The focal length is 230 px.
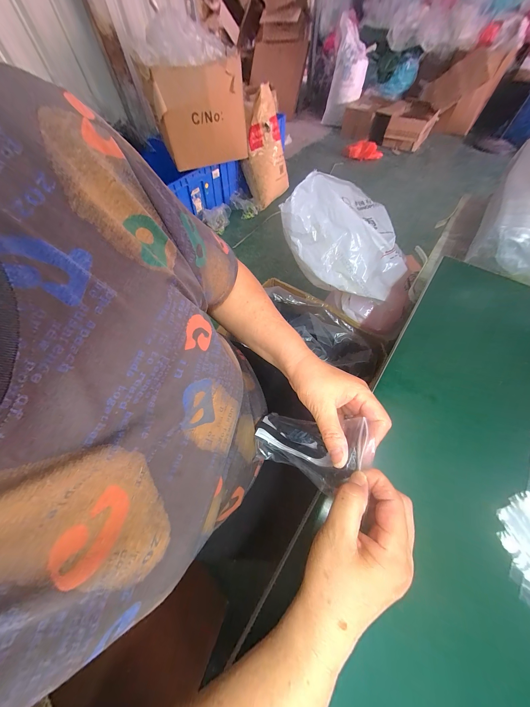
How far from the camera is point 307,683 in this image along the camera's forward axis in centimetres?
15.3

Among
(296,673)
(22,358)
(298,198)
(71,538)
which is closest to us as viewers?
(22,358)

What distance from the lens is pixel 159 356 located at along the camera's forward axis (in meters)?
0.171

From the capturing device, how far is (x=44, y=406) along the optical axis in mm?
121

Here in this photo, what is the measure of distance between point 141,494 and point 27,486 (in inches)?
3.10

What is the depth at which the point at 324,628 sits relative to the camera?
163 mm

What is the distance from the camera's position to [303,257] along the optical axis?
0.786 m

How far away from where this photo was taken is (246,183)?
2.035m

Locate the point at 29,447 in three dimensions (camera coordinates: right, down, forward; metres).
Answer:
(-0.120, 0.048, 0.116)

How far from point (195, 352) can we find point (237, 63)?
206.0cm

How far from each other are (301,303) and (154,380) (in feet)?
2.458

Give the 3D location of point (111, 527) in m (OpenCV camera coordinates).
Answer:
(-0.101, 0.114, 0.149)

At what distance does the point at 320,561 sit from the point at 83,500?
0.178 meters

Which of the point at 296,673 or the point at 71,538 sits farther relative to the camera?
the point at 296,673

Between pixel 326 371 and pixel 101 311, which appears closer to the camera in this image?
pixel 101 311

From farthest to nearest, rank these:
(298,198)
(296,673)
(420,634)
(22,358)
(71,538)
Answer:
(298,198)
(420,634)
(296,673)
(71,538)
(22,358)

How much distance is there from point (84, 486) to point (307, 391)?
20.1 cm

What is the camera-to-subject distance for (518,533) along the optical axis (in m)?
0.246

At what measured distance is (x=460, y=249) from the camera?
679mm

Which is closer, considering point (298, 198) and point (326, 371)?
point (326, 371)

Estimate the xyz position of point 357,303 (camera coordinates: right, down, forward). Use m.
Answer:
(0.356, -0.191, 0.875)

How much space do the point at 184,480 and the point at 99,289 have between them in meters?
0.165

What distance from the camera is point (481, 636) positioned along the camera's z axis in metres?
0.215
